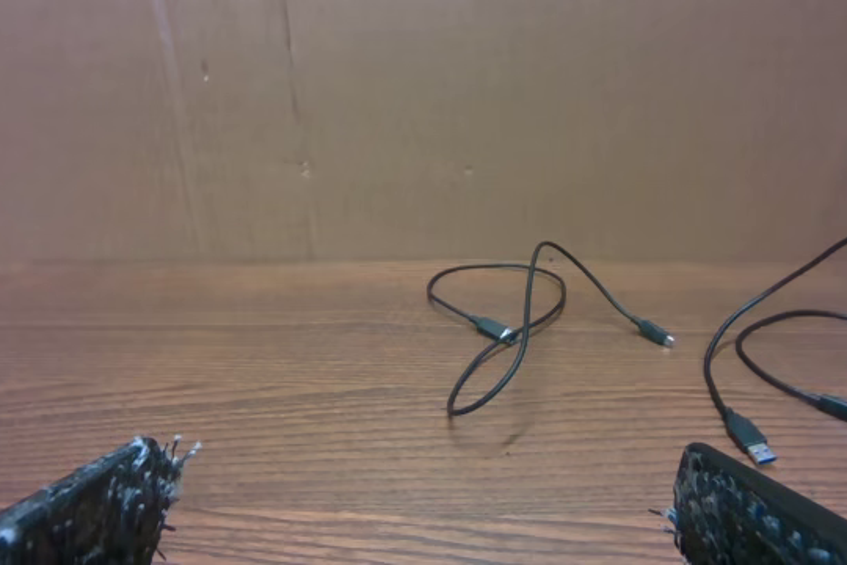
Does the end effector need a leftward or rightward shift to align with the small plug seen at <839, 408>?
Right
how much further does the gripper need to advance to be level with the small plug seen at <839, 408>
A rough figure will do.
Approx. 22 cm
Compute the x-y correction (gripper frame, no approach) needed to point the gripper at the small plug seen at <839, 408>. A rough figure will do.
30 cm to the right, then 17 cm down
